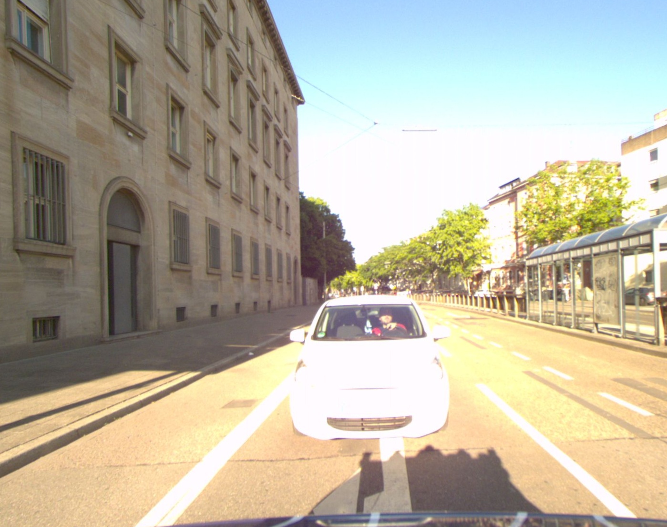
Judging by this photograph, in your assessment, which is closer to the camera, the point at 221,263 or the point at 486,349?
the point at 486,349

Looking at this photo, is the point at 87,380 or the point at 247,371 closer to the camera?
the point at 87,380

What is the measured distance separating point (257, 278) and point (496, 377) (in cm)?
2063

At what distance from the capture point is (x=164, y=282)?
1580 cm

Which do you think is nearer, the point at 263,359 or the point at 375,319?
the point at 375,319

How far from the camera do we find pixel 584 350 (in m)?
10.0

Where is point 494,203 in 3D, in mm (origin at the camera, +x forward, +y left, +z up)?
(67345, -25822, 9510)

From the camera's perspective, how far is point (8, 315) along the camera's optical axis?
9381 millimetres

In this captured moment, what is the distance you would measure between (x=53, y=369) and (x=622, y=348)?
1230cm

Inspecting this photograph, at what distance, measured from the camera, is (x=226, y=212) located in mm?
22286

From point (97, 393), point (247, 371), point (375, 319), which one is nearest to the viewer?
point (375, 319)

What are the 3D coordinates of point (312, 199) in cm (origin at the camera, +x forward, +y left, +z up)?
(6215, 257, 872)

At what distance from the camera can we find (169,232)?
642 inches

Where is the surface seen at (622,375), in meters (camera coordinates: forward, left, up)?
(7.15, -5.19, -1.99)

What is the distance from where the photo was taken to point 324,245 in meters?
54.9

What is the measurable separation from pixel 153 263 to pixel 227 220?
25.5ft

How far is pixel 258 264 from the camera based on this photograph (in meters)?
27.2

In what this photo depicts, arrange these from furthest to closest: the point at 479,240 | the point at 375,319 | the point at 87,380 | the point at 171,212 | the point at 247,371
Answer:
1. the point at 479,240
2. the point at 171,212
3. the point at 247,371
4. the point at 87,380
5. the point at 375,319

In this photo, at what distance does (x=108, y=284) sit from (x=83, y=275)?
1535mm

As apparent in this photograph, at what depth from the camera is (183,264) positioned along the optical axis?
17071mm

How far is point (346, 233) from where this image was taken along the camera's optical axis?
62529 mm

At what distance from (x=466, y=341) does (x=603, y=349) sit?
3.82 m

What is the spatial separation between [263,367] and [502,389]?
5428 mm
